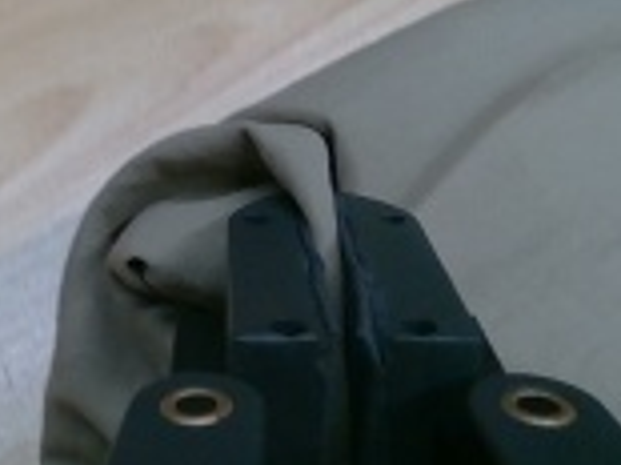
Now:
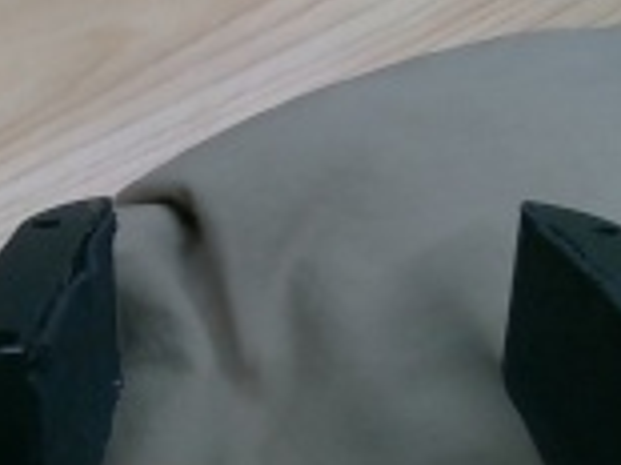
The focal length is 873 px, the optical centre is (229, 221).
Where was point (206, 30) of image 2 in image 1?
[313, 23]
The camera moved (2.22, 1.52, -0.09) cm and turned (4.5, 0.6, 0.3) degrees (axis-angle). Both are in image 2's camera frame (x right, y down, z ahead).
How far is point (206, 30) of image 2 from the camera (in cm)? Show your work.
In image 1: (313, 23)
Lens distortion: small
Corrected for the turn = (313, 23) rotated by (-4.5, -0.6, -0.3) degrees = (302, 94)
Shift in x = 302 - 206 = 96 px
Pixels from centre = 302 - 229 = 73 px
Depth = (focal length × move right - pixels from centre × move ahead) / shift = (873 × 2.22 - 73 × (-0.09)) / 96 = (1938.06 - (-6.57)) / 96 = 1944.63 / 96 = 20.3 cm
